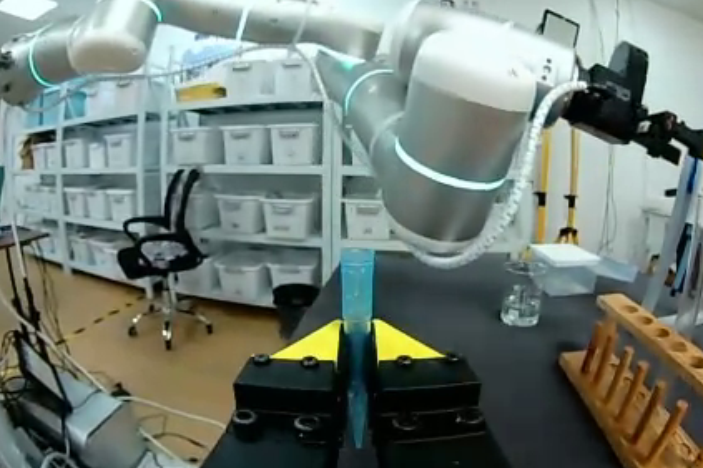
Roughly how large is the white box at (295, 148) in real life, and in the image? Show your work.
Physical span ≈ 23.9 cm
Edges: (294, 123), (297, 165)
Span in pixels = √((297 - 294)² + (165 - 123)²) = 42 px
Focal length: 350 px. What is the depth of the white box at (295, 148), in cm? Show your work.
Depth = focal length × physical span / span in pixels = 350 × 23.9 / 42 = 199.2 cm
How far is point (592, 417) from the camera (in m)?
0.219
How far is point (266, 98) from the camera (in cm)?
198.5
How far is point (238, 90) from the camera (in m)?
2.001
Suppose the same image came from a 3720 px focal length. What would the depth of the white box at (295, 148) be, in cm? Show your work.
Depth = focal length × physical span / span in pixels = 3720 × 23.9 / 42 = 2116.9 cm
